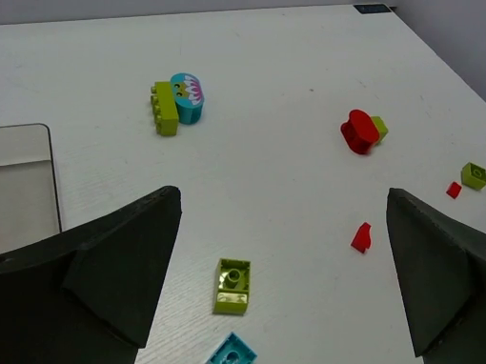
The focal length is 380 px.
[INFO] the cyan brick located at <231, 356> from gripper fingertips: 25 centimeters.
[INFO] the lime brick located at <232, 285> distance along gripper axis: 5 centimeters.
[INFO] the lime brick located at <232, 285> offset from gripper (L/R): Left 6 centimeters.
